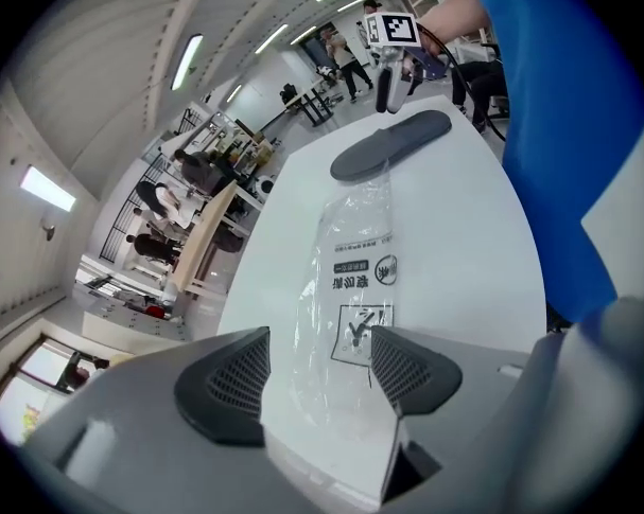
The point at (336,296) is how far from the camera?
approx. 23.3 cm
How far off is the point at (336,296) from the bag at (358,249)?
approx. 7.9 cm
Depth estimate for the bag at (358,249), please.
approx. 24.7 cm
